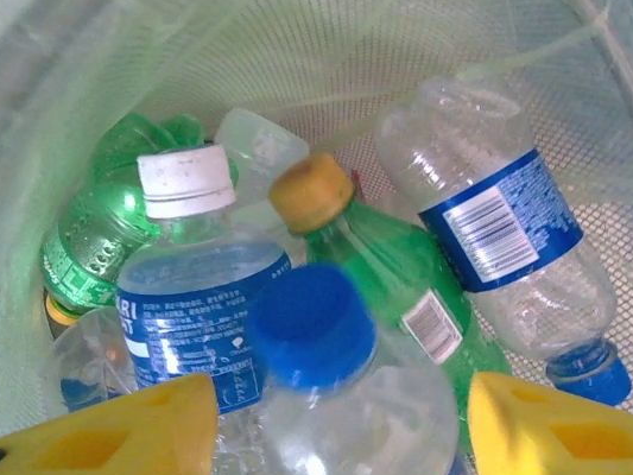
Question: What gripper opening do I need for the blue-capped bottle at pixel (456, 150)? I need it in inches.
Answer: Edge to edge, the blue-capped bottle at pixel (456, 150) spans 2.0 inches.

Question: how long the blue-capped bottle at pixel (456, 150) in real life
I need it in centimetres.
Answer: In real life, the blue-capped bottle at pixel (456, 150) is about 15.8 centimetres long.

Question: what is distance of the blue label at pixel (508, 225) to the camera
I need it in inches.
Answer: From where the picture was taken, the blue label at pixel (508, 225) is about 7.1 inches away.

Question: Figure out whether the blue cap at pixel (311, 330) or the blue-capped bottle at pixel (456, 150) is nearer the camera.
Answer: Looking at the blue-capped bottle at pixel (456, 150) and the blue cap at pixel (311, 330), what sits nearer the lens is the blue cap.

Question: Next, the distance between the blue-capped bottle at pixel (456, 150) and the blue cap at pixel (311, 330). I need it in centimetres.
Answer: Taking depth into account, the blue-capped bottle at pixel (456, 150) and the blue cap at pixel (311, 330) are 10.4 centimetres apart.

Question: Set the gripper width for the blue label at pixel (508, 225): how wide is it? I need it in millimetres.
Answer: In reality, the blue label at pixel (508, 225) is 50 millimetres wide.

